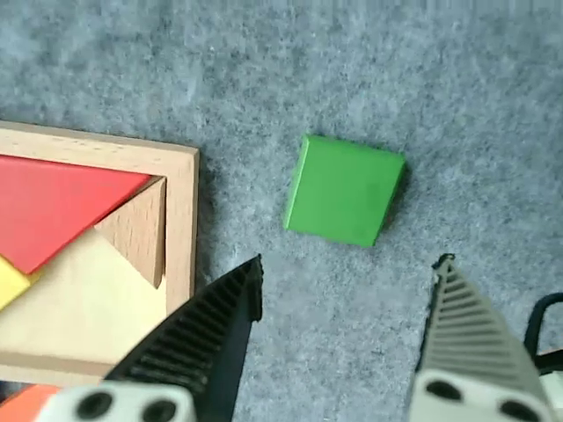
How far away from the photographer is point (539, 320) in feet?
0.562

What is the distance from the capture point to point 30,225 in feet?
0.477

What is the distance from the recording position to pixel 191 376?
8.1cm

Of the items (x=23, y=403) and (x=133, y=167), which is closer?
(x=133, y=167)

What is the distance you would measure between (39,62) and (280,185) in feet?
0.296

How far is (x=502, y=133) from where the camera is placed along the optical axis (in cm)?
13.8

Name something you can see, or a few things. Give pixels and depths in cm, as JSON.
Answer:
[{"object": "wooden tray", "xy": [183, 220], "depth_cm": 14.5}, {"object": "red triangle", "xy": [62, 206], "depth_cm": 14.2}, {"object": "green square", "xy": [346, 189], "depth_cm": 13.7}, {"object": "carpet", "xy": [440, 70], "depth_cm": 12.9}]

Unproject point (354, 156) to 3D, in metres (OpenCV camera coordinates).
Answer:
(0.024, -0.018, 0.132)

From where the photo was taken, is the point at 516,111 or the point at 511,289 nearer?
the point at 516,111

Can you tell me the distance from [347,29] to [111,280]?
0.432 feet

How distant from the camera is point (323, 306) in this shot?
17.2 centimetres

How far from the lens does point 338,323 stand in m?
0.176

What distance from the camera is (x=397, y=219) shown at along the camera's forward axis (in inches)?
6.03

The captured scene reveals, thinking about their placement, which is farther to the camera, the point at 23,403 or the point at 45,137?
the point at 23,403

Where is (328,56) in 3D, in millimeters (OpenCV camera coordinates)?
(15, -50, 128)

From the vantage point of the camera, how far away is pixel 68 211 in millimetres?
143

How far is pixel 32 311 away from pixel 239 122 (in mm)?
125

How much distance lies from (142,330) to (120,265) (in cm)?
3.4
